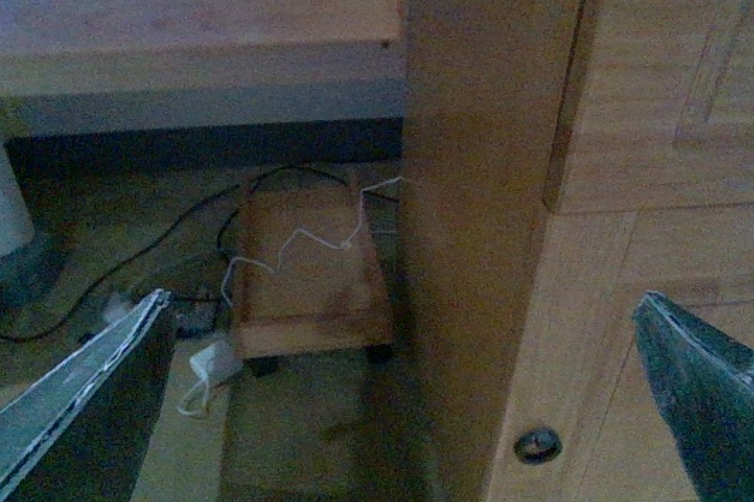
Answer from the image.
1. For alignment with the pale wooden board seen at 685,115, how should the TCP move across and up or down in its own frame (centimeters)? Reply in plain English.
To line the gripper up with the pale wooden board seen at 685,115 in its own frame, it should move 17.7 centimeters to the right and 5.2 centimeters down.
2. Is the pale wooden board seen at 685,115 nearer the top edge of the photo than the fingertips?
Yes.
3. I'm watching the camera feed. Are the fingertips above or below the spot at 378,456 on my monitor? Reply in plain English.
In the image, the fingertips are above the spot at 378,456.
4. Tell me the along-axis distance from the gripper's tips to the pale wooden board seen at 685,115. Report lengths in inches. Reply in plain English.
Counting only the direction the gripper points, the pale wooden board seen at 685,115 is ahead of the jaw tips by 8.5 inches.
